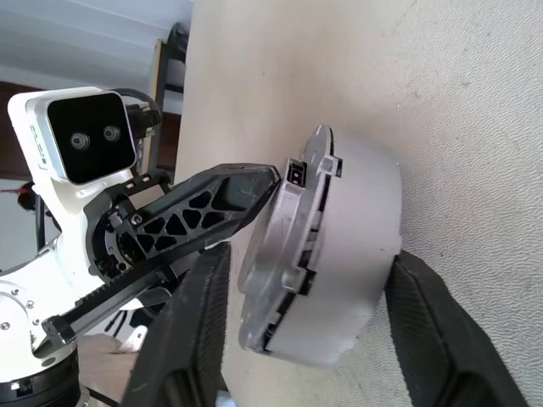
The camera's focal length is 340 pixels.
**Question:** Which one is closer up, the point at (69, 276) or the point at (394, 197)?
Options: the point at (394, 197) | the point at (69, 276)
**Answer:** the point at (394, 197)

**Question:** Find the real distance, not the image one, between the point at (331, 13) and the point at (285, 16).
Options: 62 mm | 96 mm | 148 mm | 229 mm
**Answer:** 62 mm

**Question:** From where this photo was taken, how far away is the point at (285, 16)?
Options: 224 mm | 47 mm | 133 mm | 79 mm
**Answer:** 224 mm

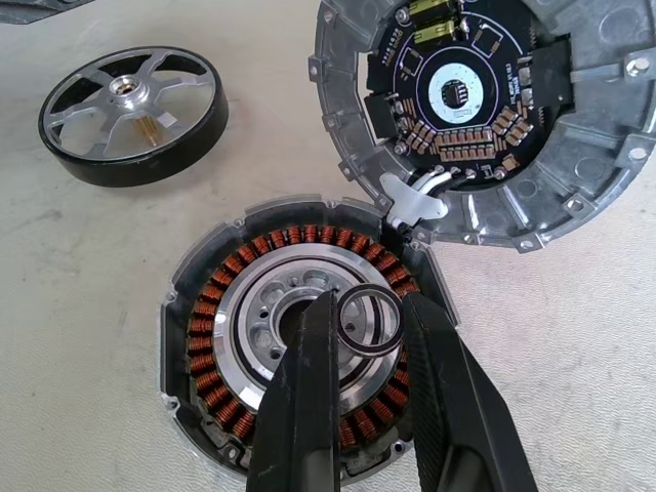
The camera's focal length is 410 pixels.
**Question:** Which one is closer up, the point at (613, 19) or the point at (634, 274)?
Options: the point at (613, 19) | the point at (634, 274)
**Answer:** the point at (613, 19)

**Question:** Find the real distance, not the image one, between the point at (634, 274) and the point at (461, 353).
Options: 215 mm | 122 mm
**Answer:** 122 mm

**Question:** From where this photo was taken, how far away is the point at (461, 353)?
Options: 75 mm | 152 mm
**Answer:** 75 mm

